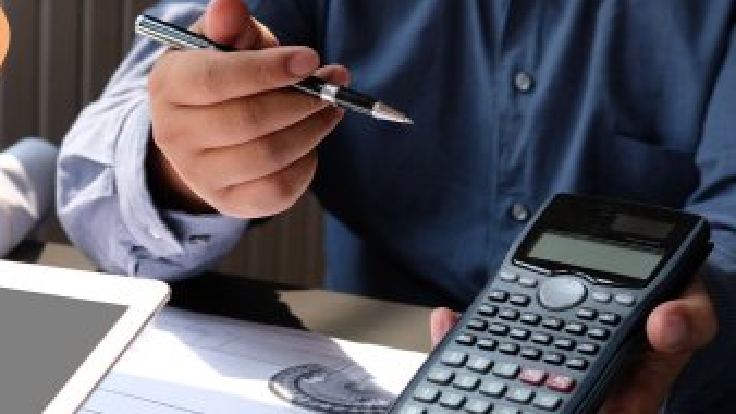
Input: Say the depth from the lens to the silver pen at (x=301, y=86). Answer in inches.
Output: About 41.8 in
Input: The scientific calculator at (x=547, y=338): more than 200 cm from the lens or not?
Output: No
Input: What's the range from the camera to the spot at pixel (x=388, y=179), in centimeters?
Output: About 134.5 cm
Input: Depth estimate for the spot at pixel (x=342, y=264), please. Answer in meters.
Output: About 1.428 m
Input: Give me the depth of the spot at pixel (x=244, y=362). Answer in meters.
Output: About 1.121 m
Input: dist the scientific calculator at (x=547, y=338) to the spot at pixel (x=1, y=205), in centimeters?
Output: About 34.2 cm
